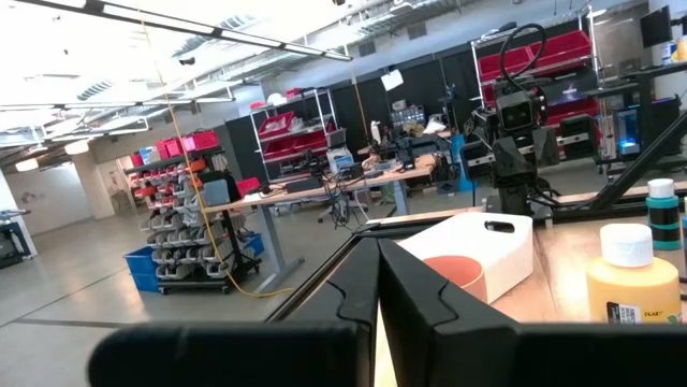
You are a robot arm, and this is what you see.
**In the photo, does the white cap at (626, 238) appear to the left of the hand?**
no

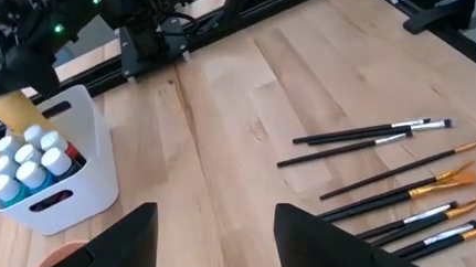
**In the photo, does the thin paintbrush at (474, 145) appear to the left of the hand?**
no

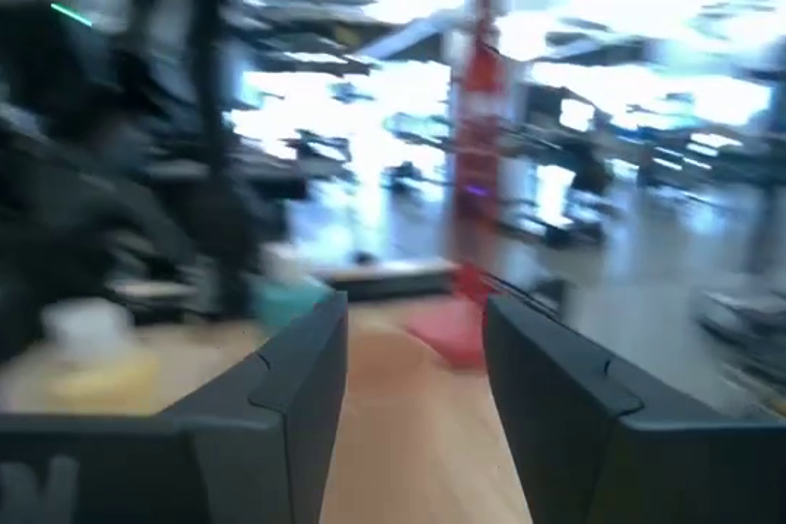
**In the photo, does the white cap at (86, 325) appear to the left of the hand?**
yes

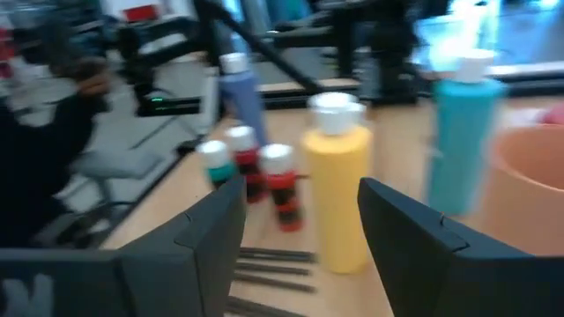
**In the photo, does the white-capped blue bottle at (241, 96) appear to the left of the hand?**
yes

